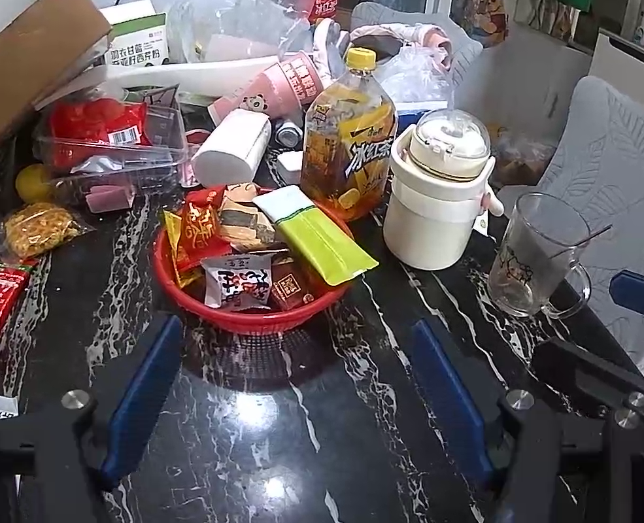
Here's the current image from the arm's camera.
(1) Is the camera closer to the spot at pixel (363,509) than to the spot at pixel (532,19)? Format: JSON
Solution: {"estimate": true}
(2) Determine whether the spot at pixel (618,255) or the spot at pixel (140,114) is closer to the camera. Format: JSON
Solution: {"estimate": "spot at pixel (140,114)"}
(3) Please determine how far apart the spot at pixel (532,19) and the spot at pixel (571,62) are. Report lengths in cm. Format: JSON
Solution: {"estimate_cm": 55.1}
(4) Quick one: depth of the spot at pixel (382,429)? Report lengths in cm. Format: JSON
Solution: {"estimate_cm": 29.7}
